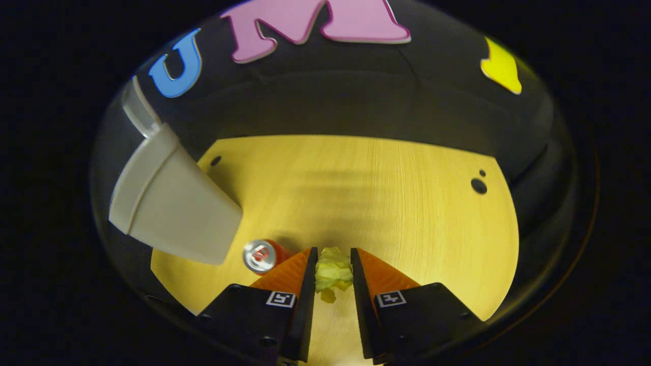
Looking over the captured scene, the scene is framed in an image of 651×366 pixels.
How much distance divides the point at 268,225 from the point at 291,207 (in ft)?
0.21

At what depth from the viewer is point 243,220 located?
32.2cm

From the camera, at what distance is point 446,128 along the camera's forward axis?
0.987 ft

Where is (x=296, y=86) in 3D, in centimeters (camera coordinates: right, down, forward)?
(-7.2, -27.8, 32.0)

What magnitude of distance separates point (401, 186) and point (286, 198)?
243 mm

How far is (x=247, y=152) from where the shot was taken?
48.7cm

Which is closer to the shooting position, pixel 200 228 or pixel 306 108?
pixel 200 228

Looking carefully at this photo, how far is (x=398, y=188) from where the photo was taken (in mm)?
309

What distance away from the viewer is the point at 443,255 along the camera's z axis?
21.0cm

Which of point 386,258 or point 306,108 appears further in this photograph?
point 306,108

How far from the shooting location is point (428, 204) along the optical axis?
0.28m

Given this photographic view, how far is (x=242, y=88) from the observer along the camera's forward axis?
1.070 ft

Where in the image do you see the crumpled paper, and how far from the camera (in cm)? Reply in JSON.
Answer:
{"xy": [333, 272], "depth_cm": 11.5}

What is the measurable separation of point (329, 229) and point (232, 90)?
476mm

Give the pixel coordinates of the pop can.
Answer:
(262,254)

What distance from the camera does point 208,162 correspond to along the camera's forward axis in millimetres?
505

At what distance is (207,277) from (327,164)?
425 millimetres

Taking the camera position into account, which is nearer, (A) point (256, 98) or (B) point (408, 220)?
(B) point (408, 220)

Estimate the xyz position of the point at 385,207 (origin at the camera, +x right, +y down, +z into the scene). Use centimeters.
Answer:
(11.3, 4.4, 29.2)
